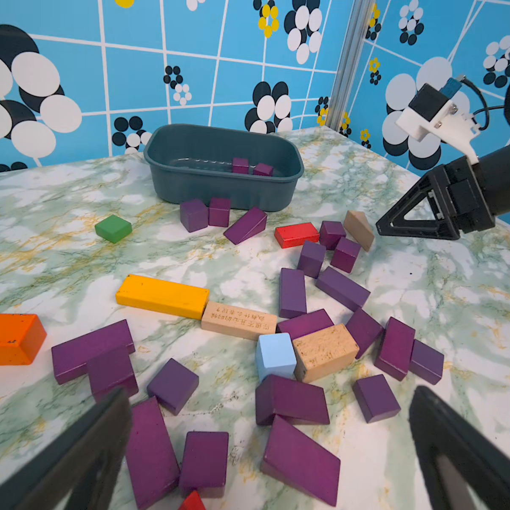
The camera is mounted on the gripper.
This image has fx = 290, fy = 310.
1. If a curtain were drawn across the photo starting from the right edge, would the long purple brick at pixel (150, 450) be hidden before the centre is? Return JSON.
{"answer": "no"}
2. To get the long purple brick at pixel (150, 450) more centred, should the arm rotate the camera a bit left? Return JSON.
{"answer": "yes"}
